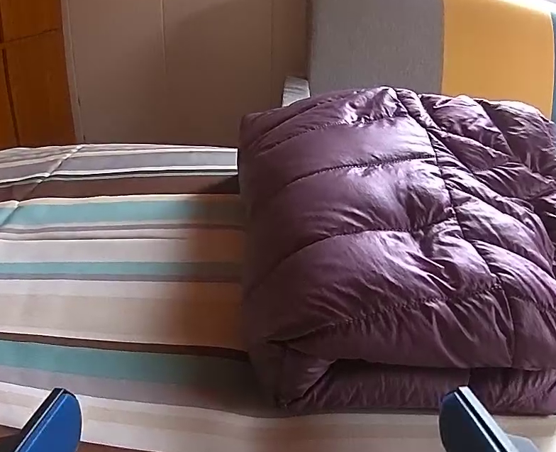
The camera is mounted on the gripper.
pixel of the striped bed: <32, 294>
